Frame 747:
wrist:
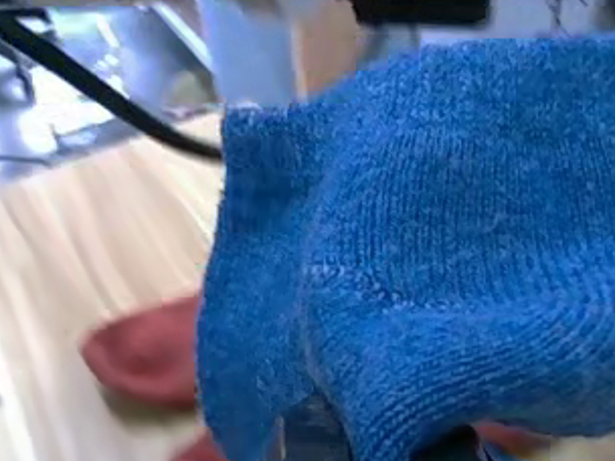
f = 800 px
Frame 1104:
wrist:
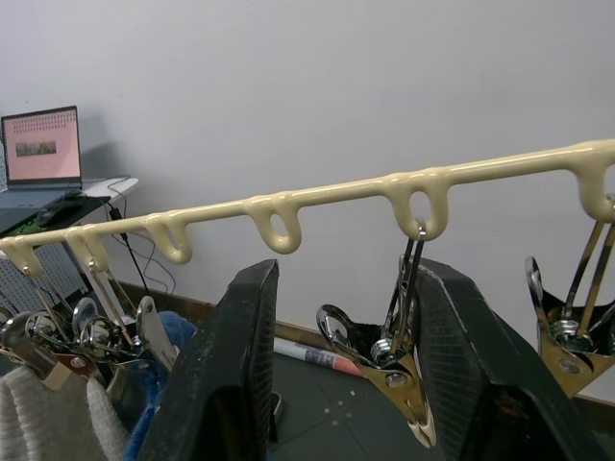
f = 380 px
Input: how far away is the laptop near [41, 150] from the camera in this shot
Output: ~1.077 metres
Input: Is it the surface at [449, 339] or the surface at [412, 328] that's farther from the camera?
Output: the surface at [412, 328]
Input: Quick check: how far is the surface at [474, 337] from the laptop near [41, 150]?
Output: ~1.314 metres
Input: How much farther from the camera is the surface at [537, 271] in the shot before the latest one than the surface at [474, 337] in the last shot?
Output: 0.027 metres
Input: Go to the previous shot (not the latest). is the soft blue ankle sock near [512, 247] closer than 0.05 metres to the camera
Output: no
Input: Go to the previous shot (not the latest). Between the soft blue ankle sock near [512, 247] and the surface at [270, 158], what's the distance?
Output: ~0.042 metres
